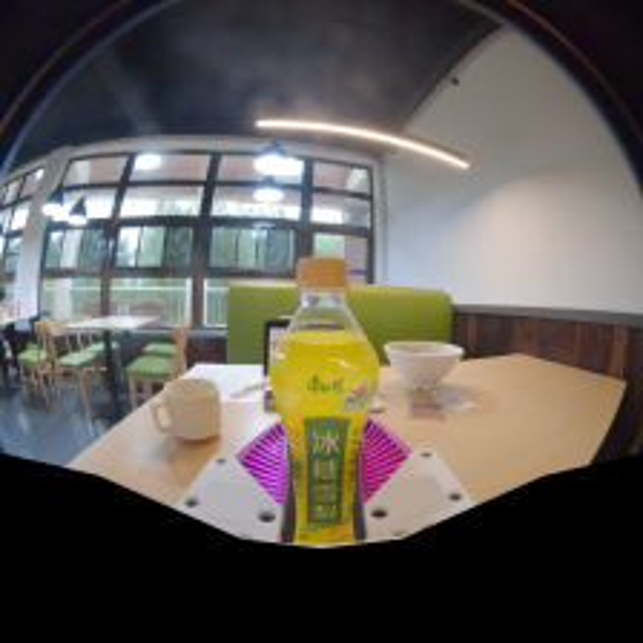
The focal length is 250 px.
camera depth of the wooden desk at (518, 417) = 334 mm.
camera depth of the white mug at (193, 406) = 277 mm.
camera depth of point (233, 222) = 2838 mm.
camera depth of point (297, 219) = 3068 mm.
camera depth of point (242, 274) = 2952 mm.
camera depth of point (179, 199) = 2565 mm.
